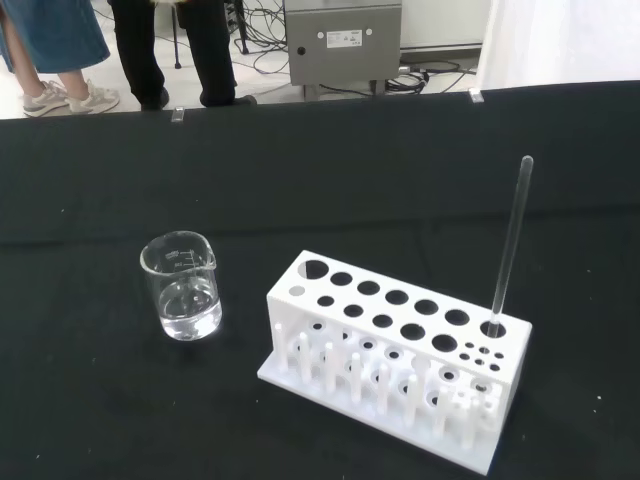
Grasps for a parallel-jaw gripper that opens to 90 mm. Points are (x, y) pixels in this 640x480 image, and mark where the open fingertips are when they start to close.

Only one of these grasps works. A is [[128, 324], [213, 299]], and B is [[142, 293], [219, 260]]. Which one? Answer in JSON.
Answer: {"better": "B", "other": "misses"}

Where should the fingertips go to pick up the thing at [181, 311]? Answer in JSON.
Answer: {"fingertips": [[135, 283], [223, 261]]}

